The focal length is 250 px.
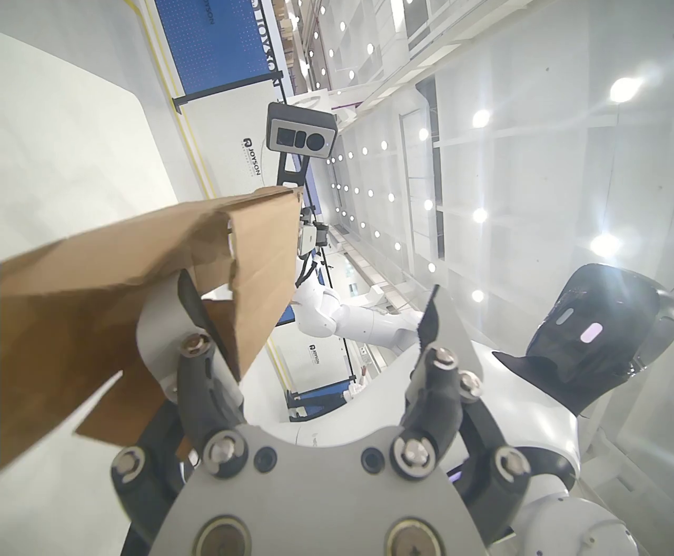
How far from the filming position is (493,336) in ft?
15.928

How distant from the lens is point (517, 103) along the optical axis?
137.54 inches

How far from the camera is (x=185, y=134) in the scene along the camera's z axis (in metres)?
2.677

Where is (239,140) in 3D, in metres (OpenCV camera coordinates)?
(-0.919, -1.589, 2.764)

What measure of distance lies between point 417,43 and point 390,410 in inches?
228.44

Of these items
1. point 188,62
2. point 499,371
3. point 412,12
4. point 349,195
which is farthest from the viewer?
point 349,195

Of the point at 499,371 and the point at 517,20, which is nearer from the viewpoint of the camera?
the point at 499,371

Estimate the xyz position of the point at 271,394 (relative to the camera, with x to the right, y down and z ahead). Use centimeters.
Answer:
(-66.9, 147.6, 330.1)

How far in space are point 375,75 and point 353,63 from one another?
77.8 centimetres

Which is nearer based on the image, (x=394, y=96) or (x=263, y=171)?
(x=263, y=171)

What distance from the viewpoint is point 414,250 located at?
6.350 m

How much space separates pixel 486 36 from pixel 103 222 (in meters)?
5.616

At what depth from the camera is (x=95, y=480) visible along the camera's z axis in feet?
0.863

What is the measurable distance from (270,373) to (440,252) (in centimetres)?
450.8

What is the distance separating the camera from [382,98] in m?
5.494

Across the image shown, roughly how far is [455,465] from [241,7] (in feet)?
11.930

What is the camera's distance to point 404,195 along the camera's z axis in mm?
6031

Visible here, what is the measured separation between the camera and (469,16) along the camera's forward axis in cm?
309.1

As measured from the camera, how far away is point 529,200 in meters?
3.756

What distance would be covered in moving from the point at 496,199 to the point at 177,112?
15.895ft

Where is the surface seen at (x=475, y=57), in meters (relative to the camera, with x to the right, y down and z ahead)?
(2.472, -3.620, 3.765)

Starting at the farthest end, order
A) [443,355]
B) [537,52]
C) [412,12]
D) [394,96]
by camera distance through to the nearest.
[394,96] → [412,12] → [537,52] → [443,355]

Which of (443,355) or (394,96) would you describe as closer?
(443,355)
